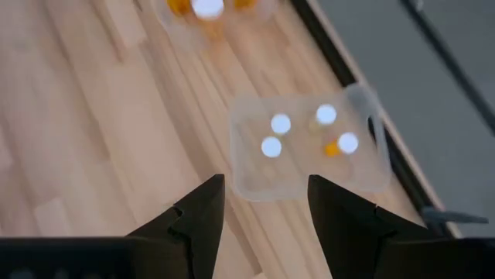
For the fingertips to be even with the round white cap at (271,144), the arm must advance 8 in.
